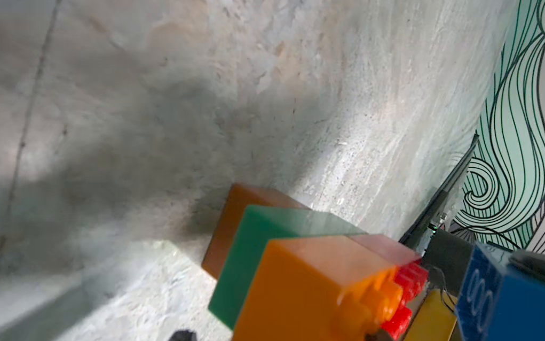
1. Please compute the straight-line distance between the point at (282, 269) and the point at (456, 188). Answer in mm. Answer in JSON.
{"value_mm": 622}
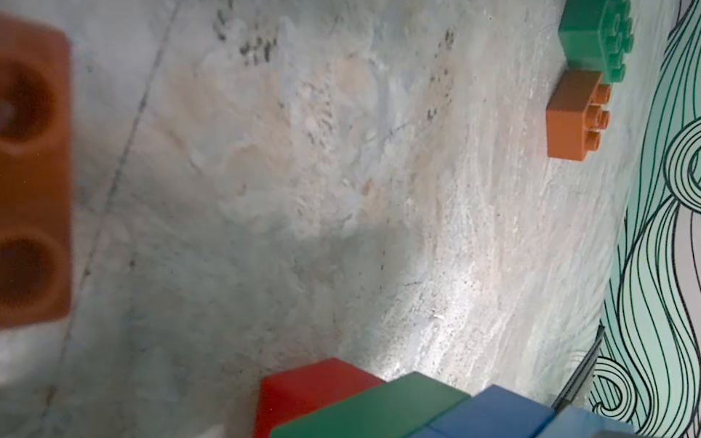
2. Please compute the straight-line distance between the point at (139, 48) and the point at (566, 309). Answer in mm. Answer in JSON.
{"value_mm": 437}
